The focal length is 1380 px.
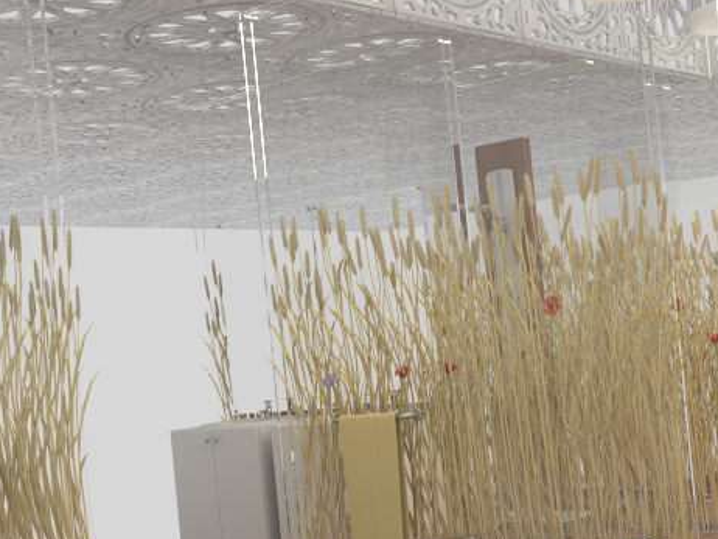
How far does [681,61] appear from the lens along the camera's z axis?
7.43 m

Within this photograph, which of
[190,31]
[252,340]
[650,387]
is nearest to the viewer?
[650,387]

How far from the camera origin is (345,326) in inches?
221

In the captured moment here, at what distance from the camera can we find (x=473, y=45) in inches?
206

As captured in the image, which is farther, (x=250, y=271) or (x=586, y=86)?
(x=250, y=271)

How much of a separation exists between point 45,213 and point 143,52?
8.40ft

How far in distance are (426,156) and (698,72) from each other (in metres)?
2.56

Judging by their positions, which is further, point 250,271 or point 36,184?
point 250,271

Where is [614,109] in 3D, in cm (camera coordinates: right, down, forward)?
(87, -55, 488)

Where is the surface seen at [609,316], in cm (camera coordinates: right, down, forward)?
(87, 17, 490)

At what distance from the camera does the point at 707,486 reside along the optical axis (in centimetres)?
734

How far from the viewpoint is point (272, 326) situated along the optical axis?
5.87 meters

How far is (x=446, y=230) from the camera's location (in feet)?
17.4

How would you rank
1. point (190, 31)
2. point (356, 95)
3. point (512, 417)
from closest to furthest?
point (512, 417)
point (356, 95)
point (190, 31)

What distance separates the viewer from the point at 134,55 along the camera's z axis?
23.9 ft

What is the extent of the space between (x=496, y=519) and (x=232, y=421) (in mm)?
2572

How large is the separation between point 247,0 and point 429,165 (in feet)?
5.30

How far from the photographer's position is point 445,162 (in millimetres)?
5319

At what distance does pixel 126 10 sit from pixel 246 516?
8.38 ft

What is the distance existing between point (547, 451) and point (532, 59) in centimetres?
141

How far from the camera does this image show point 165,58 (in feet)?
24.4

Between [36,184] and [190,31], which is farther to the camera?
[190,31]

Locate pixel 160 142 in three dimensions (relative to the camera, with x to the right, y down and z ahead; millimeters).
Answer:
(-1443, -927, 10026)
